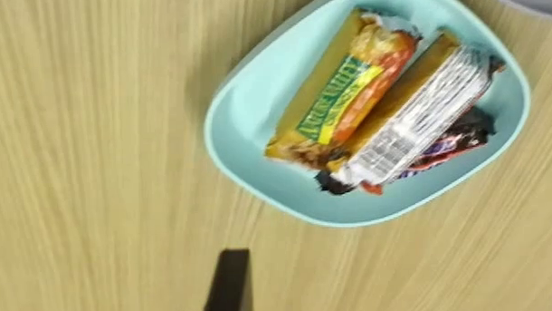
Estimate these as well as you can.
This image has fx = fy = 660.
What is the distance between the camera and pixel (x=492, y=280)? Pixel (x=492, y=280) sits about 63.4 centimetres away.
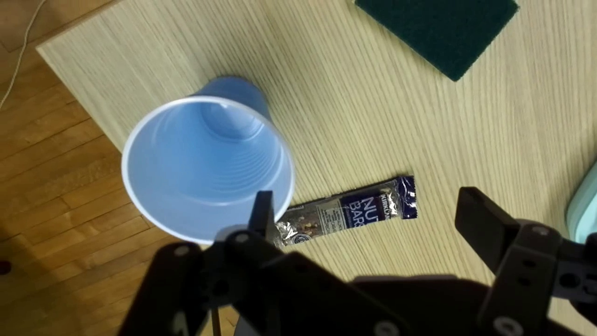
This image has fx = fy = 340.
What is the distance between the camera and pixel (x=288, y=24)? Pixel (x=288, y=24) sits about 26.6 centimetres away.
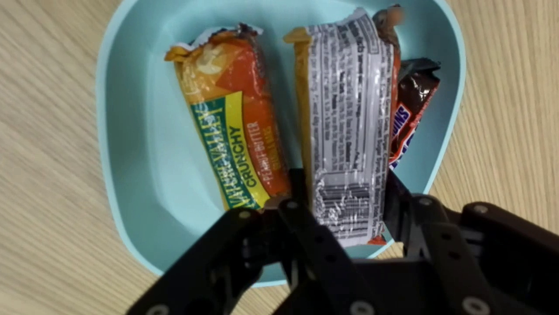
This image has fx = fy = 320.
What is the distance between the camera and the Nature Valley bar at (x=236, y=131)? The Nature Valley bar at (x=236, y=131) sits about 15.2 centimetres away.
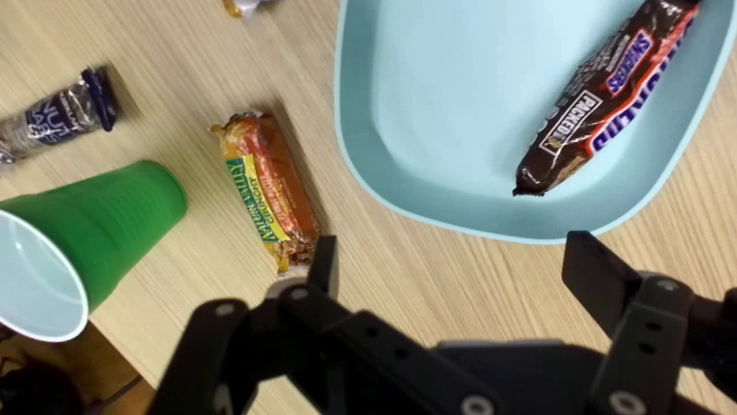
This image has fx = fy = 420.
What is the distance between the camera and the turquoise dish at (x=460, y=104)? The turquoise dish at (x=460, y=104) sits about 25.5 centimetres away.
